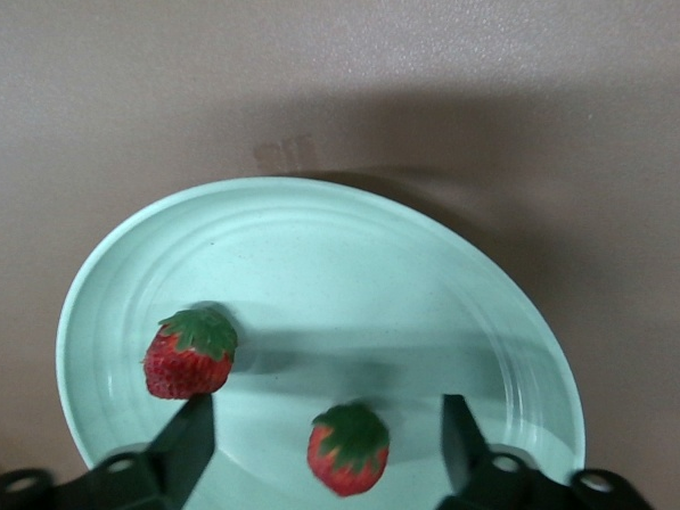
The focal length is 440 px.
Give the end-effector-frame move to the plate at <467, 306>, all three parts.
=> 4.8 centimeters right, 4.1 centimeters up and 1.1 centimeters back in the hand's frame.
